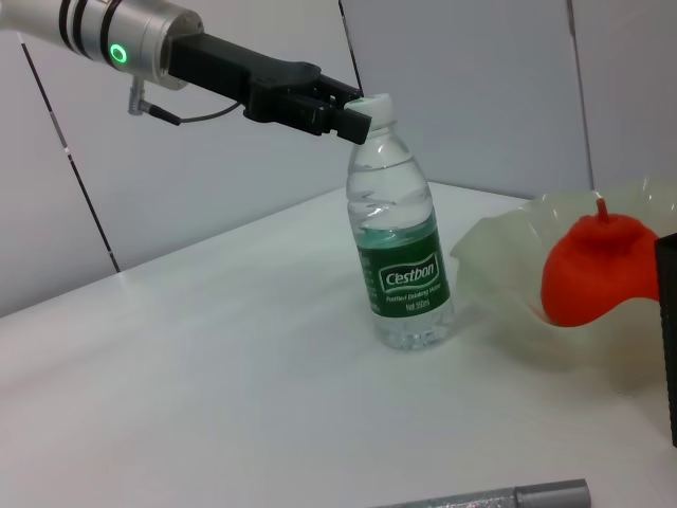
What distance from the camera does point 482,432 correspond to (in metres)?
0.360

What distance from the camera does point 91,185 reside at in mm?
806

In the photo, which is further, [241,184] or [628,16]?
[241,184]

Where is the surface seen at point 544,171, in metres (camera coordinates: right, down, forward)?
(0.204, -0.086, 0.661)

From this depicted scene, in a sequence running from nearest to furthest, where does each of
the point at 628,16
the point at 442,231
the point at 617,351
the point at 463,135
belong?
1. the point at 617,351
2. the point at 628,16
3. the point at 442,231
4. the point at 463,135

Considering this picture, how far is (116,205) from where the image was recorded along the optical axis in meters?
0.824

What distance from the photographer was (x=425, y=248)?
0.430 metres

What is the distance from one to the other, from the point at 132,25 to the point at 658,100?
0.399 m

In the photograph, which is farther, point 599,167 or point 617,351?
point 599,167

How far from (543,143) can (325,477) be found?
1.404 feet

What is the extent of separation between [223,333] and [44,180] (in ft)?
1.213

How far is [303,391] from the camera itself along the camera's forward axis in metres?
0.449

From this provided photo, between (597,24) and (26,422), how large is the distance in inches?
22.17

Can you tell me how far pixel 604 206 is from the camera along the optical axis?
0.408 metres

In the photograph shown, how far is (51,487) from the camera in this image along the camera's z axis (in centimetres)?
41.7

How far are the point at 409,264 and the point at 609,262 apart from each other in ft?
0.409

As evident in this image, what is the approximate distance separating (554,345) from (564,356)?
0.016 m

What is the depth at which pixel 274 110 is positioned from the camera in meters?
0.407

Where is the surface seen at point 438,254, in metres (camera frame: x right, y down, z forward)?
(0.064, -0.001, 0.444)

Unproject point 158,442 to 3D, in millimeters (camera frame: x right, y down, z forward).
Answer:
(-126, 126, 434)

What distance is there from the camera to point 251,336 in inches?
21.82

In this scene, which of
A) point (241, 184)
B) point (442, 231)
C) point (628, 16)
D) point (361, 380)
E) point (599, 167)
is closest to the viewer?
point (361, 380)

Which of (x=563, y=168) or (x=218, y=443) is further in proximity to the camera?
(x=563, y=168)
